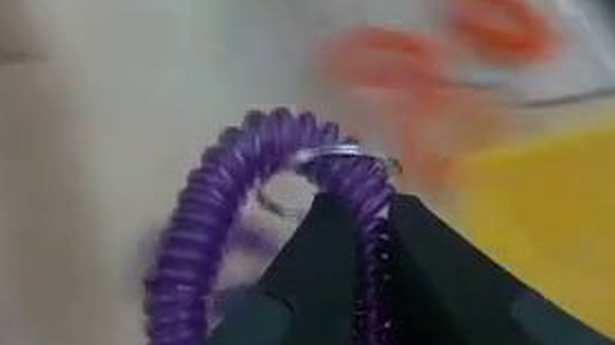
The point at (240, 9) is at a depth of 13.1 in.
The z-distance from the camera to the point at (259, 65) is 12.5 in.
The point at (149, 1) lies at roughly 12.7 in from the camera.
The z-distance from the camera to the point at (335, 63) is 13.0 in.
The range from the camera to the point at (109, 211) is 10.4 in.
The point at (109, 211) lies at a distance from the point at (591, 186) of about 7.9 in.
The estimated depth of the point at (591, 186) from the camera is 12.3 in.
Seen from the camera, the point at (7, 69) lies at a depth of 11.2 in.
